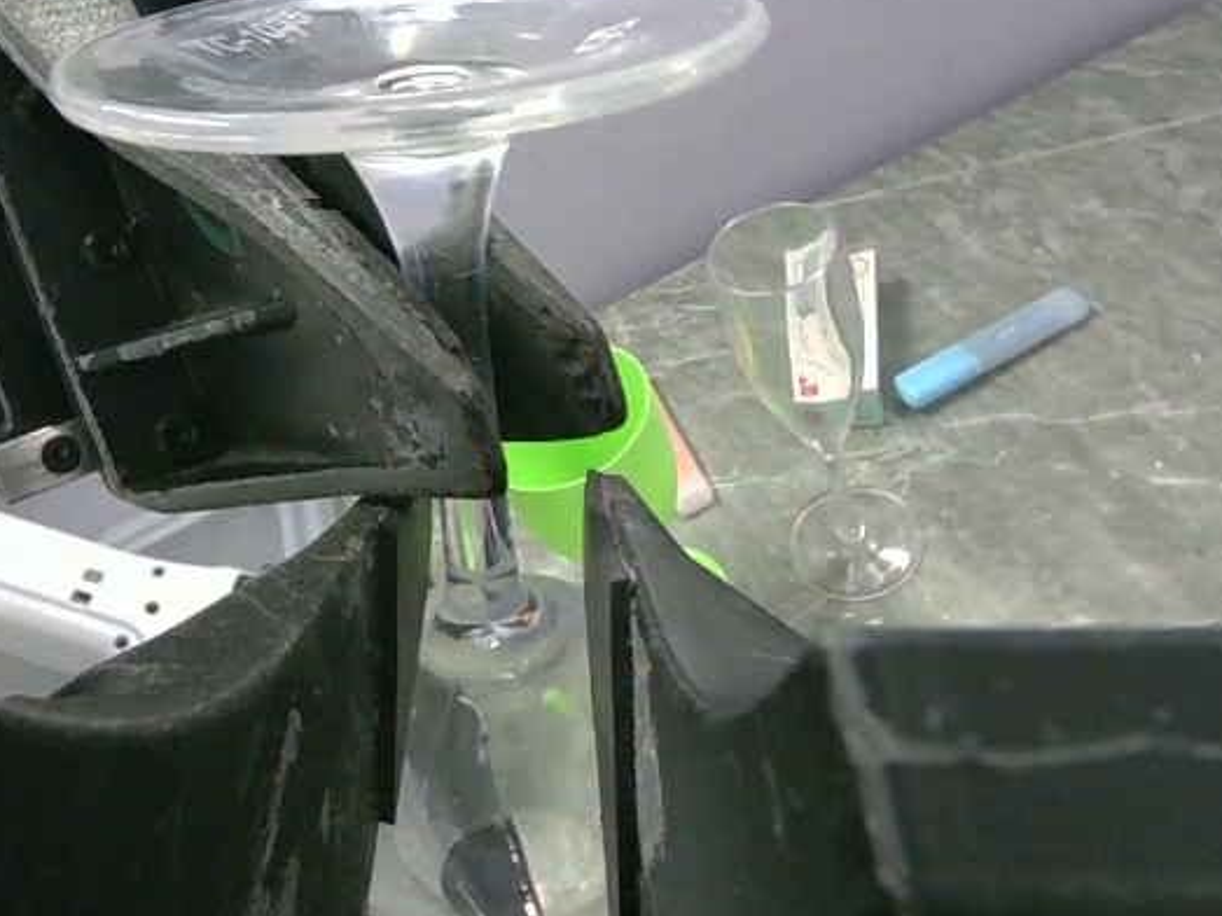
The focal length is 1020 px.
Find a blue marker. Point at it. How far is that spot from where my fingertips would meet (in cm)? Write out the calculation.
Where the fingertips would meet: pixel (507, 499), depth ≈ 14.9 cm
Blue marker: pixel (952, 370), depth ≈ 56.6 cm
Forward = object depth - fingertip depth = 56.6 - 14.9 = 41.7 cm
Right of the fingertips ≈ 23.3 cm
Down from the fingertips ≈ -1.9 cm
Distance = √(forward² + right² + down²) = √(41.7² + 23.3² + (-1.9)²) = 47.8 cm
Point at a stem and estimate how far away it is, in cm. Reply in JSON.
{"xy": [428, 188], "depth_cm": 10.5}
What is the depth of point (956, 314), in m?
0.612
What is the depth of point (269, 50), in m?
0.112
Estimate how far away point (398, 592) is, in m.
0.115
